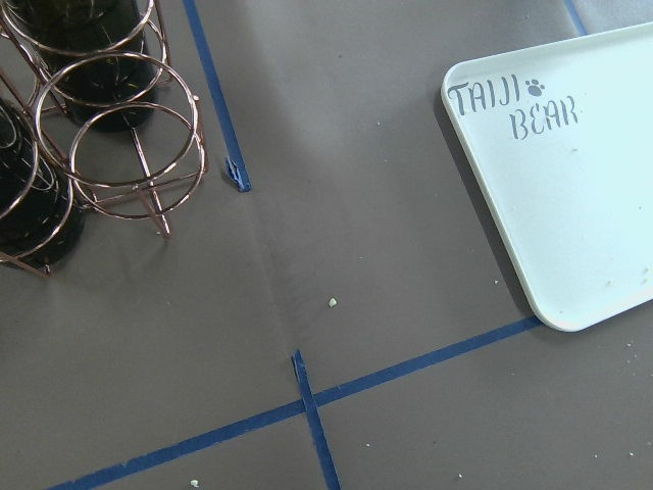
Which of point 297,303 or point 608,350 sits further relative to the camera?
point 608,350

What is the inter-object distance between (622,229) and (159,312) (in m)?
0.427

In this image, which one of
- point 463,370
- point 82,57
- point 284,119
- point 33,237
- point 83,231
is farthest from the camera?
point 284,119

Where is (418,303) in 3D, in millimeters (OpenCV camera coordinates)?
(77, 47, 398)

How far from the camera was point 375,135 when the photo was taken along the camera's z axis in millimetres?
431

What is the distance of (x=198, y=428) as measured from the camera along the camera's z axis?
1.125 feet

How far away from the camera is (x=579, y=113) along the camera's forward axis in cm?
48.0

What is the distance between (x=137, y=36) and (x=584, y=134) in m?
0.417

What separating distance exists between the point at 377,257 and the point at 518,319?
13.6cm

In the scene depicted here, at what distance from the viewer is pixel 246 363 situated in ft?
1.182

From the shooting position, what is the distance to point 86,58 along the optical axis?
0.287m

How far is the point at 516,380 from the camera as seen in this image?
1.305ft

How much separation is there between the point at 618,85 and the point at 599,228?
169mm

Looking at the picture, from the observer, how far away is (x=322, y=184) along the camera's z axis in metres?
0.409

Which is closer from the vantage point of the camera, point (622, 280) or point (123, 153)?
point (123, 153)

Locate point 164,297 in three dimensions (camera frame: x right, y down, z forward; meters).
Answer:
(-0.123, 0.038, 0.361)

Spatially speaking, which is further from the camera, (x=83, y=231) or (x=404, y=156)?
(x=404, y=156)

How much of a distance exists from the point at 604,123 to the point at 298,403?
411 millimetres

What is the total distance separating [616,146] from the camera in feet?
1.571

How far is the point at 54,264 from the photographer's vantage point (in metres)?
0.352

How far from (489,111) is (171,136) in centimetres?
29.6

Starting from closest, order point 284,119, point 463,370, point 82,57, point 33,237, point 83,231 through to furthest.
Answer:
point 82,57
point 33,237
point 83,231
point 463,370
point 284,119

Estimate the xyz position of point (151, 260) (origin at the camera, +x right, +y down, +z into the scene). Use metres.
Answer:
(-0.135, 0.010, 0.366)
